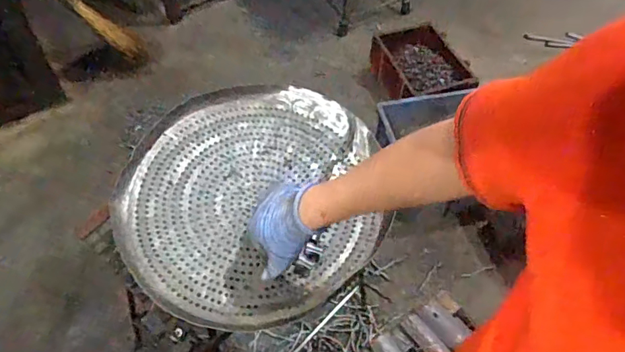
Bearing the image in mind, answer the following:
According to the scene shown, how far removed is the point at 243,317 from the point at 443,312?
0.911ft

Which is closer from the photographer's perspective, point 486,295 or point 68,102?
point 486,295

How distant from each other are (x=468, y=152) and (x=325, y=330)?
971 mm

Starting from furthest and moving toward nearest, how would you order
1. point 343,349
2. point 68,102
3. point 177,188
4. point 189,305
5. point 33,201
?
1. point 68,102
2. point 33,201
3. point 343,349
4. point 177,188
5. point 189,305

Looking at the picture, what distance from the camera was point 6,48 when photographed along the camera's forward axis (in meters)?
1.595

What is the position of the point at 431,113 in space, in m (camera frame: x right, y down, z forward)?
(0.376, -0.195, 1.523)

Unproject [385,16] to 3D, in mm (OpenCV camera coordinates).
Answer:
(333, -726, 2193)

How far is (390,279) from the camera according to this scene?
1.358m

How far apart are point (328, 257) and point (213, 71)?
1406 mm

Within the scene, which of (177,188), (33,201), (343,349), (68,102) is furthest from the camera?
(68,102)

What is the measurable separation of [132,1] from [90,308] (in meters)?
1.522

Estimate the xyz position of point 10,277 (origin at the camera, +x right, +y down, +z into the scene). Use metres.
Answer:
(-0.924, 0.309, 1.502)

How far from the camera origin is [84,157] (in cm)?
167.8

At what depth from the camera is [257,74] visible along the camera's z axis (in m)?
1.943

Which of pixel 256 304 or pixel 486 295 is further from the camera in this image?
pixel 486 295

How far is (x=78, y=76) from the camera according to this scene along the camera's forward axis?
5.810 ft

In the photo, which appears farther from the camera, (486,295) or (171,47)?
(171,47)

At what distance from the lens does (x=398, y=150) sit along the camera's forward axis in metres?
0.467

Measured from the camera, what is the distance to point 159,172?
73.4 centimetres

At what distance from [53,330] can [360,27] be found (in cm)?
171.6

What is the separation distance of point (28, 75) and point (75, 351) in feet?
3.226

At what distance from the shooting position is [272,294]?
0.641m

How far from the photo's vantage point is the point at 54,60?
1698 millimetres
